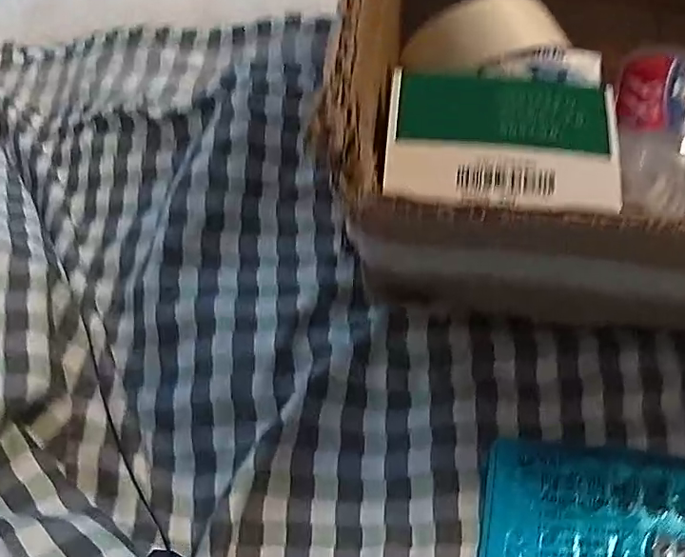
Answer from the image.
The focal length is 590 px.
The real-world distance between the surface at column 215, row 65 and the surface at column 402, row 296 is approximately 198 mm.
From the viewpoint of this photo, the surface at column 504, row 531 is 187 mm away.
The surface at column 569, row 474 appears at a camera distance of 197 mm.
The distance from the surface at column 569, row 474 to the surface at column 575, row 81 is 155 mm.
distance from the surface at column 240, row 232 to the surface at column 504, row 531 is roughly 176 mm
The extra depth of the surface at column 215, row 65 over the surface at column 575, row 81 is 111 mm.
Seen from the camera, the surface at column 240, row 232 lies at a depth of 274 mm.
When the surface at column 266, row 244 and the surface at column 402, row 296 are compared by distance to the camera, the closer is the surface at column 402, row 296.
